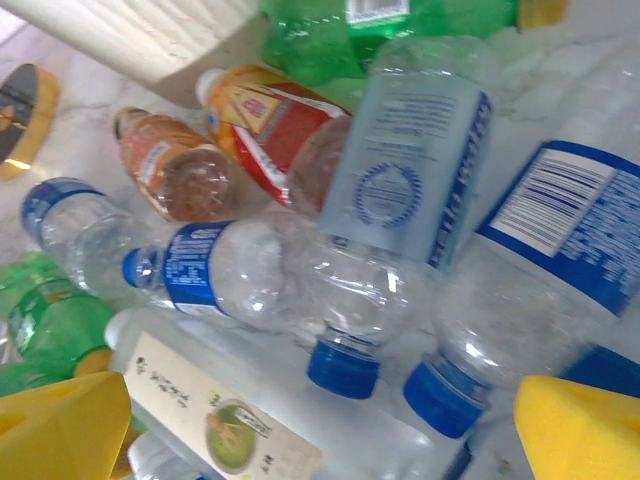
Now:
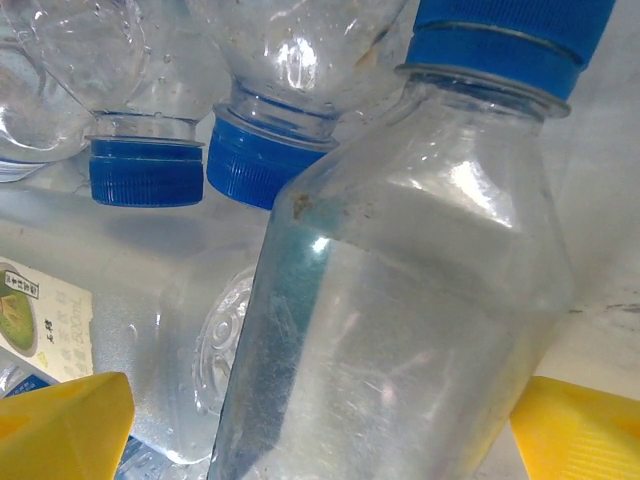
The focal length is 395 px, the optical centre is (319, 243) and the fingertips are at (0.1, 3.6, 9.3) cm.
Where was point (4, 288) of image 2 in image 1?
[232, 418]
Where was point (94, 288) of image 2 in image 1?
[326, 451]
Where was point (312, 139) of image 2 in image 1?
[477, 399]
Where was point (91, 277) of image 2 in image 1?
[325, 442]
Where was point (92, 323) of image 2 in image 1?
[315, 473]
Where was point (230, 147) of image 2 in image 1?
[434, 391]
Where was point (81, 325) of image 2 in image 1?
[303, 471]
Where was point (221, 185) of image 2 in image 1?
[421, 411]
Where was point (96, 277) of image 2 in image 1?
[330, 443]
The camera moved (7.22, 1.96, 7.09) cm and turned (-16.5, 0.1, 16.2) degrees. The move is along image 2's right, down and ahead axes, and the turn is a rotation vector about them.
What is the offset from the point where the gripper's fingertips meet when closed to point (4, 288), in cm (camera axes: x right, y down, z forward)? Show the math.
Match in image 1: (232, 418)
Lens distortion: small
Corrected for the turn = (232, 418) rotated by (16.5, -0.1, -16.2) degrees = (271, 311)
Parallax in x = 271 - 4 = 267 px
Pixels from centre = 271 - 319 = -48 px
Depth = (focal length × move right - pixels from centre × move ahead) / parallax = (395 × 7.22 - (-48) × 7.09) / 267 = (2851.9 - (-340.32)) / 267 = 3192.22 / 267 = 12.0 cm
Right of the camera = (x - centre x) × depth / focal length = (4 - 319) × 12.0 / 395 = -9.6 cm
Down from the camera = (y - centre y) × depth / focal length = (288 - 243) × 12.0 / 395 = 1.4 cm
Offset = (right, down, depth) - fingertips = (-9.6, 1.4, 12.0) - (0.1, 3.6, 9.3) = (-9.7, -2.2, 2.7) cm
Between the fingers? no
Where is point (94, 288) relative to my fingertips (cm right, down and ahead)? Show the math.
Match in image 1: (326, 451)
Lens distortion: small
Corrected for the turn = (326, 451) rotated by (16.5, -0.1, -16.2) degrees = (362, 314)
Parallax in x = 362 - 94 = 268 px
Pixels from centre = 362 - 319 = 43 px
Depth = (focal length × move right - pixels from centre × move ahead) / parallax = (395 × 7.22 - 43 × 7.09) / 268 = (2851.9 - 304.87) / 268 = 2547.03 / 268 = 9.5 cm
Right of the camera = (x - centre x) × depth / focal length = (94 - 319) × 9.5 / 395 = -5.4 cm
Down from the camera = (y - centre y) × depth / focal length = (288 - 243) × 9.5 / 395 = 1.1 cm
Offset = (right, down, depth) - fingertips = (-5.4, 1.1, 9.5) - (0.1, 3.6, 9.3) = (-5.5, -2.5, 0.2) cm
Between the fingers? no
